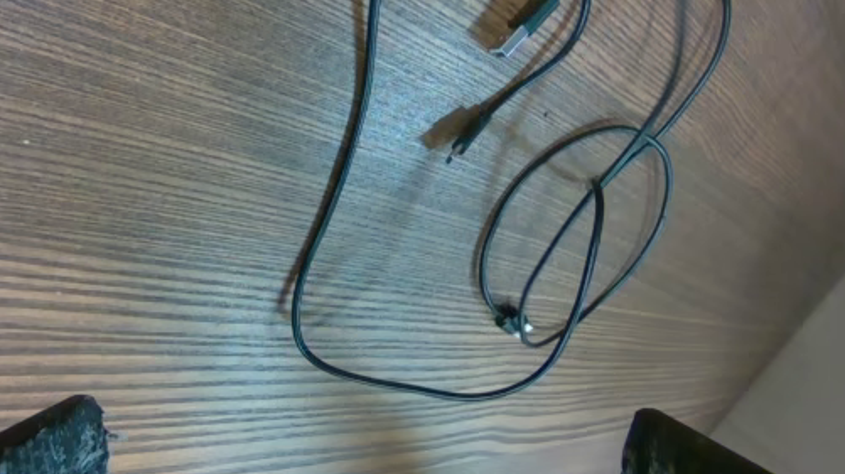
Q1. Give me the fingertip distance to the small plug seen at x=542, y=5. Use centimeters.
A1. 18.6

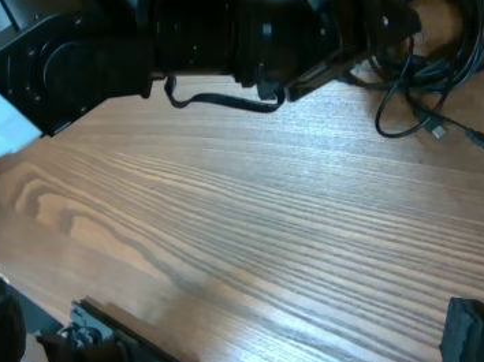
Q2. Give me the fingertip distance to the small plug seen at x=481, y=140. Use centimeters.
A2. 30.4

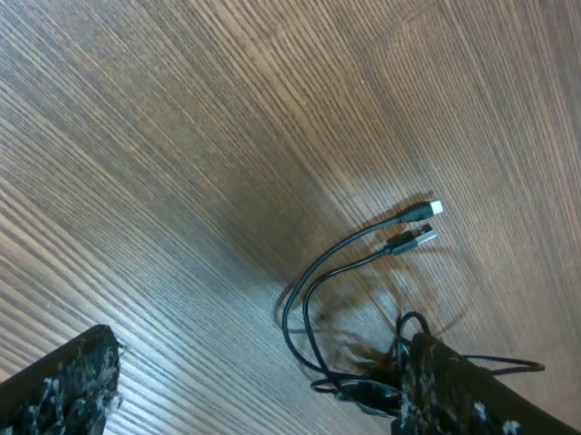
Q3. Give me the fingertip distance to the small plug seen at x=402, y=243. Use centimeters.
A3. 20.2

